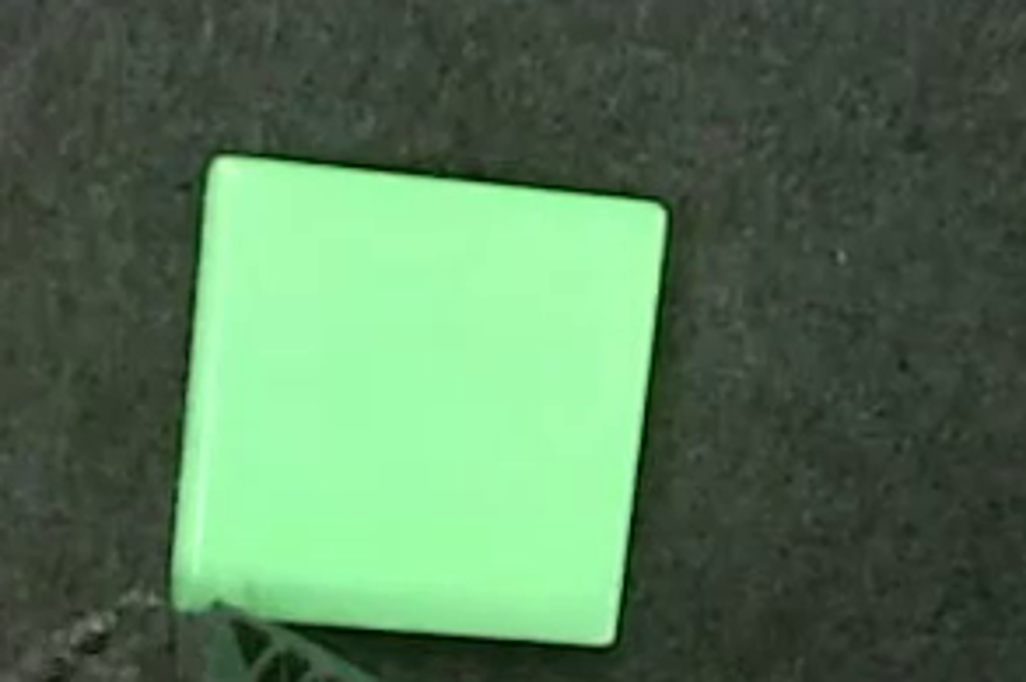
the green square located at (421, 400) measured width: 4 centimeters
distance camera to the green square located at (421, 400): 13 centimeters
